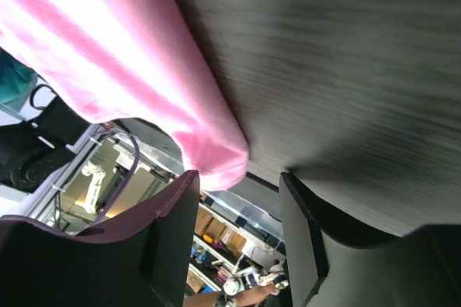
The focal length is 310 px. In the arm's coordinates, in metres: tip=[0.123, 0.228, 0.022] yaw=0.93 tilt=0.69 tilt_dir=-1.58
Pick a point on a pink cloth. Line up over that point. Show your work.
Pink cloth: pixel (91, 18)
Spot straight below the gripper: (241, 168)
Offset right in the image ~ -0.058 m
Offset up in the image ~ 0.068 m
Image right, in the arm's axes = (cos(yaw), sin(yaw)) = (cos(0.93), sin(0.93)) = (0.598, 0.802)
Image up, in the arm's axes = (-sin(yaw), cos(yaw)) = (-0.802, 0.598)
Move = offset right * image right + offset up * image up = -0.058 * (0.598, 0.802) + 0.068 * (-0.802, 0.598) = (-0.089, -0.006) m
New position = tip + move = (0.123, 0.228) + (-0.089, -0.006) = (0.034, 0.222) m
Length of the move = sqrt((-0.089)**2 + (-0.006)**2) = 0.089 m
Lined up before the move (within 0.02 m)? 0.089 >= 0.02, so no
